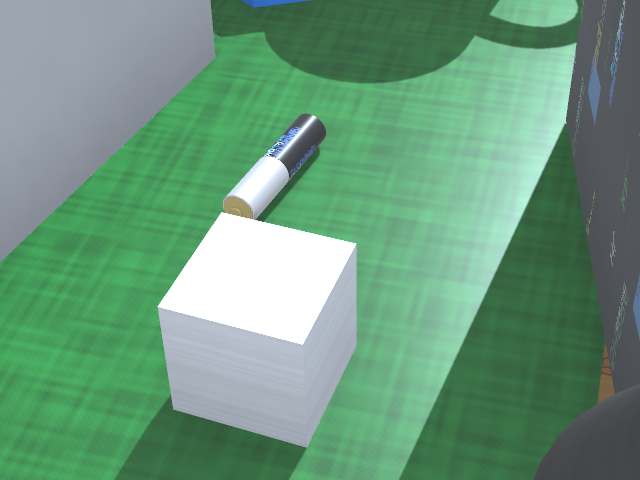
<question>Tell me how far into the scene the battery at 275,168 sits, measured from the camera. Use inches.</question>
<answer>13.5 in</answer>
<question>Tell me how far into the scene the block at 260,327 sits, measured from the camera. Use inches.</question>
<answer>10.2 in</answer>
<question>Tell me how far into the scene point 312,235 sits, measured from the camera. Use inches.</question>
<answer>11.1 in</answer>
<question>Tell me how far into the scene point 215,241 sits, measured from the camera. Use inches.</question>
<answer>11.1 in</answer>
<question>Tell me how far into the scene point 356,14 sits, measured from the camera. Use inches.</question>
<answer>16.7 in</answer>
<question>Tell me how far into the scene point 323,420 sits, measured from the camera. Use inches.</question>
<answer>11.2 in</answer>
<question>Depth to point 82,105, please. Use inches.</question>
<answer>13.5 in</answer>
